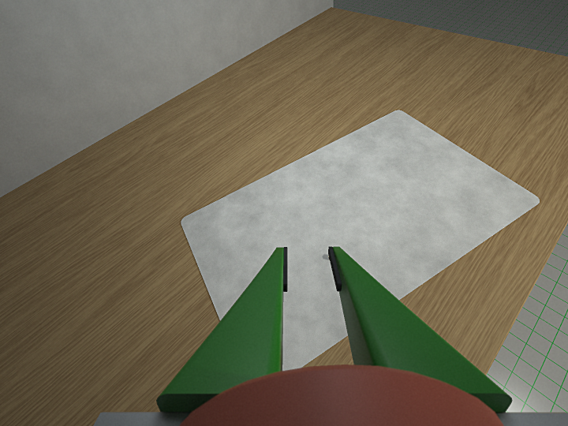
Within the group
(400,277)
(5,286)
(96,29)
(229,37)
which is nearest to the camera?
(400,277)

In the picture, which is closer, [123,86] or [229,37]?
[123,86]

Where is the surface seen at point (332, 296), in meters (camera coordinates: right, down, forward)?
(0.077, 0.132, 0.418)

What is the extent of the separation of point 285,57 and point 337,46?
0.179 m

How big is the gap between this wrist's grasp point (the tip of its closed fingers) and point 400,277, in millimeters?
338

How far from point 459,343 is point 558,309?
2.903 ft

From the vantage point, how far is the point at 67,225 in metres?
0.573

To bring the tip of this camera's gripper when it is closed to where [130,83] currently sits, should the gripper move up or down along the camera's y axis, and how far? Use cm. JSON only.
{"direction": "up", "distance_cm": 37.3}

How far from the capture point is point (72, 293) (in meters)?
0.477

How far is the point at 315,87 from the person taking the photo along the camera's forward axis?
2.485 ft

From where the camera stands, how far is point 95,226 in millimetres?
561

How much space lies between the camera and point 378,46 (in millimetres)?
850

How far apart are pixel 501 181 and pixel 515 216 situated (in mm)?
79

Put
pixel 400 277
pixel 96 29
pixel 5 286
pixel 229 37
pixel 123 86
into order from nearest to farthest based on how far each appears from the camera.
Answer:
pixel 400 277 < pixel 5 286 < pixel 96 29 < pixel 123 86 < pixel 229 37

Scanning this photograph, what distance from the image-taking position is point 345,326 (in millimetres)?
391

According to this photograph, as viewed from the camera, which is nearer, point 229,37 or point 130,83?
point 130,83

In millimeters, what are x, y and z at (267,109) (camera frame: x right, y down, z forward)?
(-47, -286, 727)

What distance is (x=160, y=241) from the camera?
0.520 meters

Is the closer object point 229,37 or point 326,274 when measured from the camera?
point 326,274

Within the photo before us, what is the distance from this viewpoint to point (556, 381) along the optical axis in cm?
79.0

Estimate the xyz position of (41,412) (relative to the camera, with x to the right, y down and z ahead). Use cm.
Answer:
(-34.5, 28.5, 37.6)

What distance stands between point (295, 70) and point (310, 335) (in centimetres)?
76.3

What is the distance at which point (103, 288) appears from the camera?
0.476 m

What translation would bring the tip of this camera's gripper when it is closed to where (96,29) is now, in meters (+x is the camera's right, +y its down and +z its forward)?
(-0.447, -0.445, 0.467)

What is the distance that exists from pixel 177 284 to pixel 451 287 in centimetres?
44.7

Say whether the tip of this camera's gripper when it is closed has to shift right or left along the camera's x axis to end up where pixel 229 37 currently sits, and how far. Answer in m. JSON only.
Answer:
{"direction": "left", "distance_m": 0.186}

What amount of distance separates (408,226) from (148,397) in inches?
19.11
